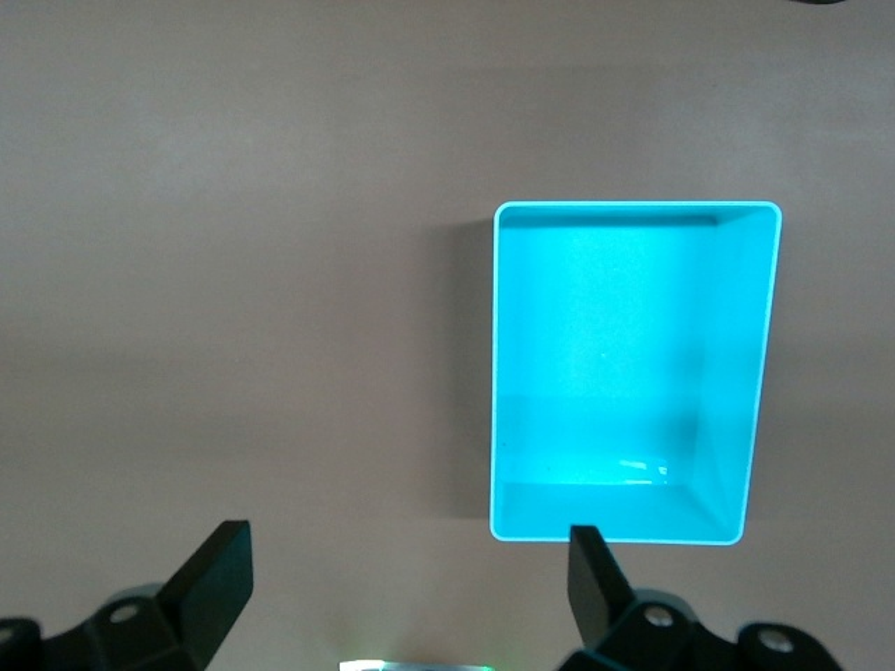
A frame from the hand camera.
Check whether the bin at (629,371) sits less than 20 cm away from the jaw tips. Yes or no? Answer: no
